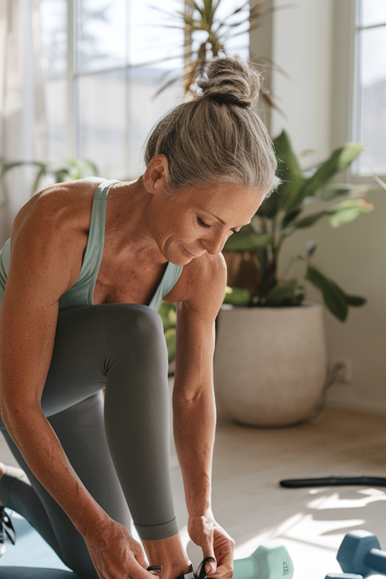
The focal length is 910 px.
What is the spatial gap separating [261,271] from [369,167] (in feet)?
2.08

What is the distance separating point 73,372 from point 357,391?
2218 millimetres

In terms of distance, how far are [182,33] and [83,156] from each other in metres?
0.89

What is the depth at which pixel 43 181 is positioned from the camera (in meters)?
4.34

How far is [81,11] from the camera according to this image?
441cm

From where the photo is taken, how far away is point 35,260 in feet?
4.10

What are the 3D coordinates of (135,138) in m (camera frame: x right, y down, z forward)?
(-0.26, -0.68, 4.16)

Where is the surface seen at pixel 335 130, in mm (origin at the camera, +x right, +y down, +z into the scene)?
(534, -598, 3518)

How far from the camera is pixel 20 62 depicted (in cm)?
425

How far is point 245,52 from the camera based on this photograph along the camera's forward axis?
3579mm

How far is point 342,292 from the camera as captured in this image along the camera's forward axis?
3.04 meters

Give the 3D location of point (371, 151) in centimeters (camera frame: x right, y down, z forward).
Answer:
(65, -50, 341)

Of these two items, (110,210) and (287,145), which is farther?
(287,145)

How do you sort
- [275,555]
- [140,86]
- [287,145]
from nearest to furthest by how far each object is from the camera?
[275,555] < [287,145] < [140,86]

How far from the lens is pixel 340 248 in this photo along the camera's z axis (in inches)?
134

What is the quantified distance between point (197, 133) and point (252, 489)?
1283mm

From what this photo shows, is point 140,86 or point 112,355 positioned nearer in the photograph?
point 112,355

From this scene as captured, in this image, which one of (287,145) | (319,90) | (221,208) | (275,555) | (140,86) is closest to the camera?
(221,208)

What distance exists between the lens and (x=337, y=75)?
3.51m

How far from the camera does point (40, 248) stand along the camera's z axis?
1.26 m

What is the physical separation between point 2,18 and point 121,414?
138 inches

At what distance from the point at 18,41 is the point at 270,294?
2.02 meters

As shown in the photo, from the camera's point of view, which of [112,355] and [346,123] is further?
[346,123]
